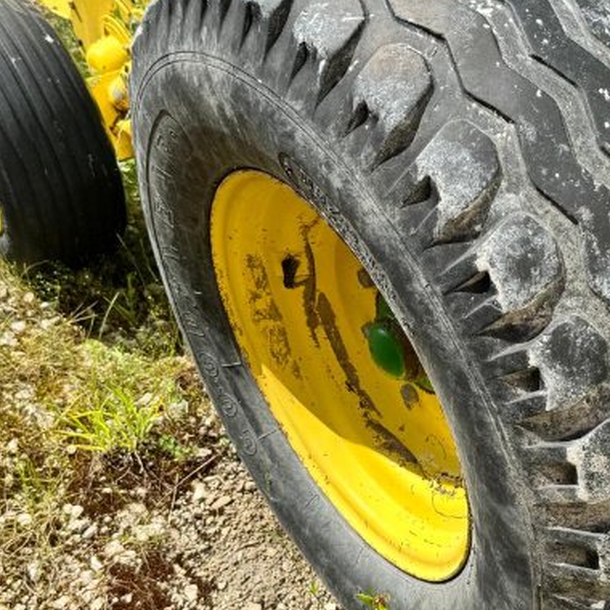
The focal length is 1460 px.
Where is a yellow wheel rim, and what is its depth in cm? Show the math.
Position in the image: (337, 376)
Opposite edges: (230, 175), (447, 577)
Size in the image = sqrt((447 - 230)**2 + (577 - 175)**2) = 457 px
Real size ~ 43.8 cm
Distance from the camera = focal length * real size / size in the image = 1460 * 43.8 / 457 = 139.9 cm
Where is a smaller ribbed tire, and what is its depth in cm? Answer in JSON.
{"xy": [16, 130], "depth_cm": 163.7}
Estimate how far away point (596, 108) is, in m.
0.984
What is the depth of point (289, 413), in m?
1.425
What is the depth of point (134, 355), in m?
1.743
